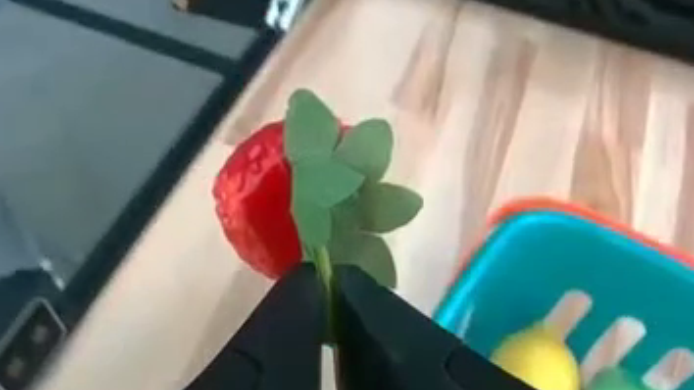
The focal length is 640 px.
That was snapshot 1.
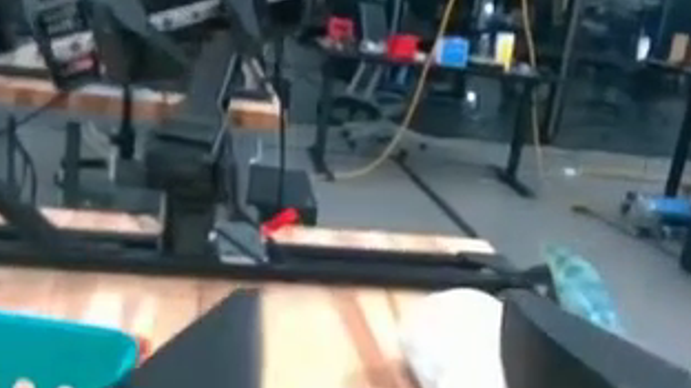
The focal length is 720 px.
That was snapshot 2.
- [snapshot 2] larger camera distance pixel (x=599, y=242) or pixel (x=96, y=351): pixel (x=599, y=242)
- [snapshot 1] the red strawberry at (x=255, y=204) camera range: 5.0 inches
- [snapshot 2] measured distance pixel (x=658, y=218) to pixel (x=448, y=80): 63.3 inches
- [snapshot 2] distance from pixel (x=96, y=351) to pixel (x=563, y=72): 198.3 inches
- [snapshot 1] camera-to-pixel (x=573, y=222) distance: 12.1 inches
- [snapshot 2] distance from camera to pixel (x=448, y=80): 195.2 inches
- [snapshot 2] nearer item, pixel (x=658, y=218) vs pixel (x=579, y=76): pixel (x=658, y=218)
